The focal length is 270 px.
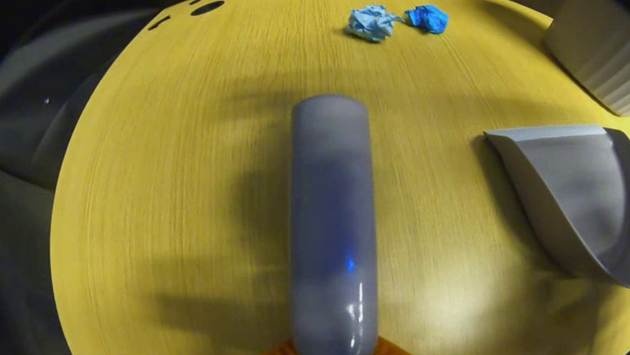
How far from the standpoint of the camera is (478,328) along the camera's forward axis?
0.380 feet

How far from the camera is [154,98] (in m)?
0.202

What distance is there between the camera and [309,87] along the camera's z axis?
0.189 meters

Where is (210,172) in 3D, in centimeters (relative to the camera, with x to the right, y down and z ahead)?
(-7.0, -0.6, 16.4)

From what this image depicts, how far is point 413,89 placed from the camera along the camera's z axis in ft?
0.597

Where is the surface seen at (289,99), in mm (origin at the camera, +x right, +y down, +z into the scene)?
(-20, -66, 185)

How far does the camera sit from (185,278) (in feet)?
0.448

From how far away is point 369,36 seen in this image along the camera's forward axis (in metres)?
0.204

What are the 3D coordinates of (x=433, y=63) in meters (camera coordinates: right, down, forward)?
(0.100, -0.121, 0.195)

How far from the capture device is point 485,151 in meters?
0.159

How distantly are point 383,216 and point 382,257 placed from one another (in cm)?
2.8

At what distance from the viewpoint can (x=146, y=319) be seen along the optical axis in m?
0.126

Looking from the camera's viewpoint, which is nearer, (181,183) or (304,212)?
(304,212)

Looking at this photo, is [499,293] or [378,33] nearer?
[499,293]

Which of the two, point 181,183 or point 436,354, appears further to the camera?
point 181,183

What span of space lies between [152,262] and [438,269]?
184mm

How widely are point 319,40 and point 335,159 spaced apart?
0.169 meters

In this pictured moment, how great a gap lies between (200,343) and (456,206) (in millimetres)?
191

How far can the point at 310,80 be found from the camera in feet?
0.628

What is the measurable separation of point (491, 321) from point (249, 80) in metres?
0.270

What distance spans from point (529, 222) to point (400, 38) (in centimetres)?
21.5
